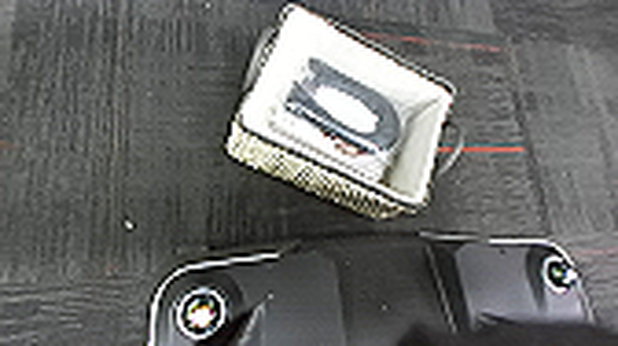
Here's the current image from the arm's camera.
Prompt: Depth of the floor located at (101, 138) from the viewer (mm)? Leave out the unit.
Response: 644

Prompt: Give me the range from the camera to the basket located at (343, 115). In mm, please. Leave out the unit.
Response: 724

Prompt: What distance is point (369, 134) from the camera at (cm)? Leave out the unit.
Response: 72.3

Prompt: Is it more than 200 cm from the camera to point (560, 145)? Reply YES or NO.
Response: NO.

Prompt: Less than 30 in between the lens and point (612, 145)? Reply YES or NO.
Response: NO.

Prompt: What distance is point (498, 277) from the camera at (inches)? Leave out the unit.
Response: 19.7

